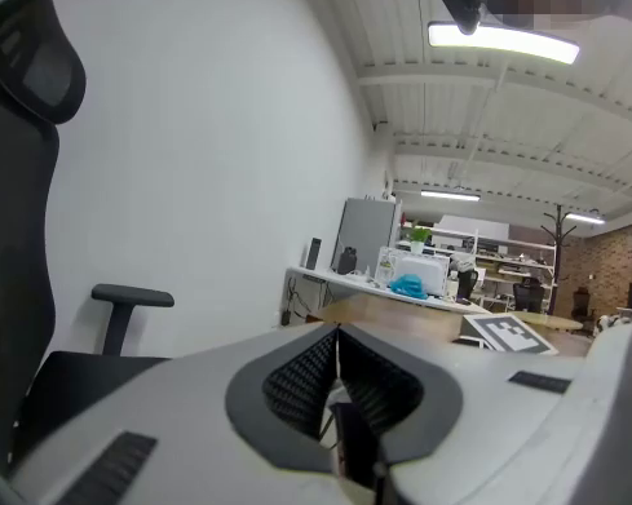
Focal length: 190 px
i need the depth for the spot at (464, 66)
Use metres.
0.975 m.
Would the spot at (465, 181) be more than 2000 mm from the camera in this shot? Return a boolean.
True
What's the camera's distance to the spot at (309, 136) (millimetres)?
I'd estimate 1122 mm.
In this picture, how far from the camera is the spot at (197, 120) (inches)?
About 21.6 in from the camera.
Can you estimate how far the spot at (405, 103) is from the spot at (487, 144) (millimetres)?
They're about 1378 mm apart.
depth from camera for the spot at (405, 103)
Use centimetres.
It's 177.7 cm away.
